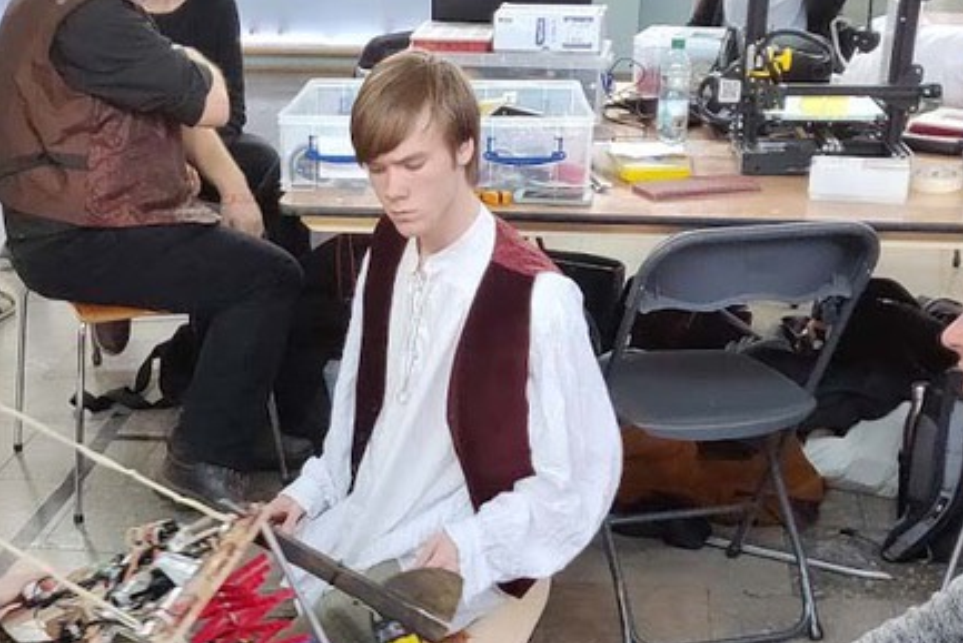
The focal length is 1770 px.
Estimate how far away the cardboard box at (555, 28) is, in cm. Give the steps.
Endpoints: (492, 28), (604, 29)
Physical span: about 29.3 cm
Span in the image = sqrt((604 - 492)^2 + (29 - 28)^2) = 112 px
Distance from the camera = focal length * physical span / span in the image = 1770 * 29.3 / 112 = 463.0 cm
